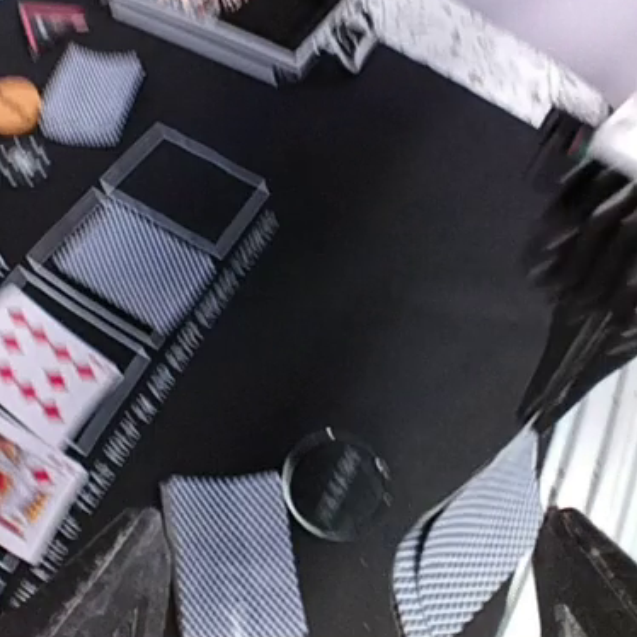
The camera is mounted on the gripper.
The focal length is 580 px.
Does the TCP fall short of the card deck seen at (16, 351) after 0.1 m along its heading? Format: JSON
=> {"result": true}
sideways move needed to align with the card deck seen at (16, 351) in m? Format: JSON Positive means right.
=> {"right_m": -0.188}
